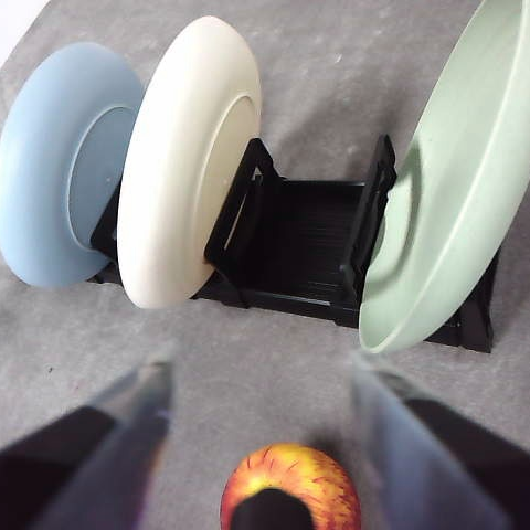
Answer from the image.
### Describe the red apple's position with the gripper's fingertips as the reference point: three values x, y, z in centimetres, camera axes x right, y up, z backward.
(1.4, -8.7, -12.1)

